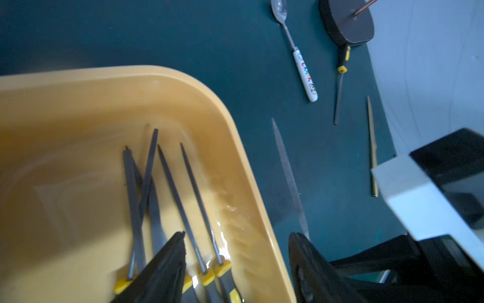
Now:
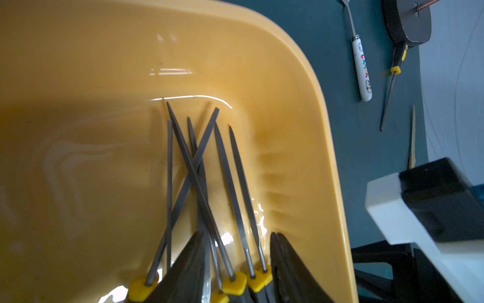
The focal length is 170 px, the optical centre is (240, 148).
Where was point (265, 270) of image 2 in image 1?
[221, 263]
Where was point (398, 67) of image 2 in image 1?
[343, 67]
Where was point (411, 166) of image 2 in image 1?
[373, 152]
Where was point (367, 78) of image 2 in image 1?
[310, 82]
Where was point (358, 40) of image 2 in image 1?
[297, 51]
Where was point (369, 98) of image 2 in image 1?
[315, 99]
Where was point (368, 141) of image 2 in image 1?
[322, 136]
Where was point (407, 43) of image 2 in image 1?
[350, 44]
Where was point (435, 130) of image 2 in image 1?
[395, 115]
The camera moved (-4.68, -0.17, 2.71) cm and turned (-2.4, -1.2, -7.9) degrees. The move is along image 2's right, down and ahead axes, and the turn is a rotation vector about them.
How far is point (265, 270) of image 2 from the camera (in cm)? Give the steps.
Match in image 1: (221, 263)
Lens distortion: small, but non-square pixels can throw off triangulation
Estimated depth ≈ 13.6 cm
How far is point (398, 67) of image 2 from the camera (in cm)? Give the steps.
Match in image 1: (343, 67)
Lens distortion: small, but non-square pixels can throw off triangulation
Estimated depth ≈ 29.8 cm
